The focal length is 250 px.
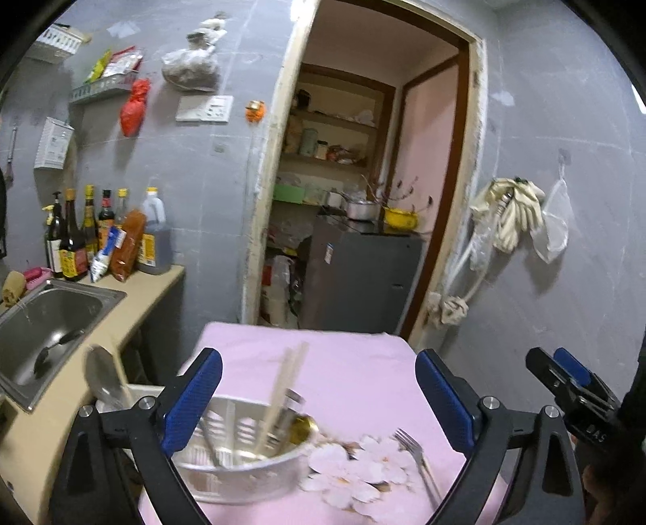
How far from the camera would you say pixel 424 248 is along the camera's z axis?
50.24 inches

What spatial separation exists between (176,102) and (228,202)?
0.390m

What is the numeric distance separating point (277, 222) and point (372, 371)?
1707 mm

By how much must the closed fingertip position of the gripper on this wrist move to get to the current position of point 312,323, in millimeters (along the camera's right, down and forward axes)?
(-40, 229, 1405)

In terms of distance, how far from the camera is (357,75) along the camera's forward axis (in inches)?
59.80

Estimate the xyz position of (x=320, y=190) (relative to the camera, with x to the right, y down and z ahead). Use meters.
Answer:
(0.010, -0.757, 1.976)

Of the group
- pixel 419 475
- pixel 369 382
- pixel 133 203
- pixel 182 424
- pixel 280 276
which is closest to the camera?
pixel 182 424

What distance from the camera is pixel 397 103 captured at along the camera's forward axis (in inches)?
63.25

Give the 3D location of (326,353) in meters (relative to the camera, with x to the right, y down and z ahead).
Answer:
(0.015, 0.142, 0.477)

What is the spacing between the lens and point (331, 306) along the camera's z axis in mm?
1312

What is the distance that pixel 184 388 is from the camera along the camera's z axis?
7.5 cm

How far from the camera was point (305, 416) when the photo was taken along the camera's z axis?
7.50 inches

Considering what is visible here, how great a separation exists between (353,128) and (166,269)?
73.92 inches

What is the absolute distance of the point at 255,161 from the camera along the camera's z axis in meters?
0.655

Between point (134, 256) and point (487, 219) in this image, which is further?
point (487, 219)

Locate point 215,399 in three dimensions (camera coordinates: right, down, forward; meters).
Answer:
(-0.096, 0.109, 0.197)

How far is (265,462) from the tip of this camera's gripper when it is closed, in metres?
0.114

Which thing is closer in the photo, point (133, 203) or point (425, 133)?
point (133, 203)

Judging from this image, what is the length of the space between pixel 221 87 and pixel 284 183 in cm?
128.5

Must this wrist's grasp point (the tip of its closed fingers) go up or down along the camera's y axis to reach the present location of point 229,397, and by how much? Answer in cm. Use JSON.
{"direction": "down", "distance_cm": 7.2}

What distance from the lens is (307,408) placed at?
1.129ft

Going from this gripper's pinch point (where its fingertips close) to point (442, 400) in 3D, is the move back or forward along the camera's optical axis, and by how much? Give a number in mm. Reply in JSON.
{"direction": "back", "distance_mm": 51}

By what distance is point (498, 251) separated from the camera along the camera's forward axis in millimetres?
744

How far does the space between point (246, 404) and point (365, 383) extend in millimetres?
277

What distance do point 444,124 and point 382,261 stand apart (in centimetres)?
90.8

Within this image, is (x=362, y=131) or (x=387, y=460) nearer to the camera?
(x=387, y=460)

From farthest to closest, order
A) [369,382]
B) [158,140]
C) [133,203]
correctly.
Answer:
[133,203]
[158,140]
[369,382]
